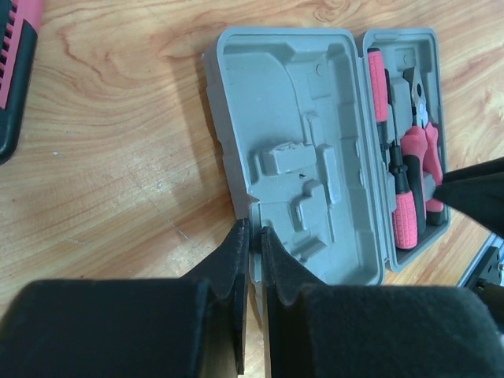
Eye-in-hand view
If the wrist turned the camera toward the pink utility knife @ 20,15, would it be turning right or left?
left

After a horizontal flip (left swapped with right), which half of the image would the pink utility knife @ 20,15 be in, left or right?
right

